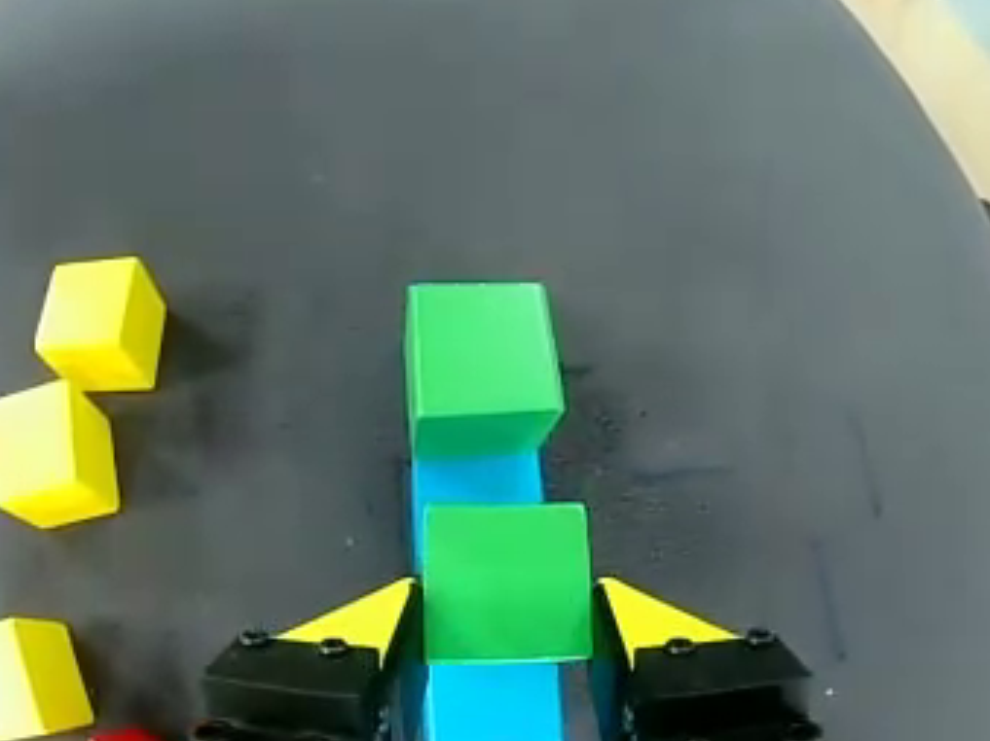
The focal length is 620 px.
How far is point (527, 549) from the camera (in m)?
0.105
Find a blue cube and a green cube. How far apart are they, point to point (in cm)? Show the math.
Blue cube: pixel (489, 707), depth ≈ 11.9 cm
Green cube: pixel (506, 587), depth ≈ 10.2 cm
Difference in the image plane ≈ 3.6 cm
Depth difference = 11.9 - 10.2 = 1.7 cm
Straight-line distance = √(difference in the image plane² + depth difference²) = √(3.6² + 1.7²) = 4.0 cm
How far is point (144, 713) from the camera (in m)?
0.123
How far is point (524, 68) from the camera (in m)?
0.262
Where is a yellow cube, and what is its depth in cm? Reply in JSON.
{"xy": [106, 313], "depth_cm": 14.1}
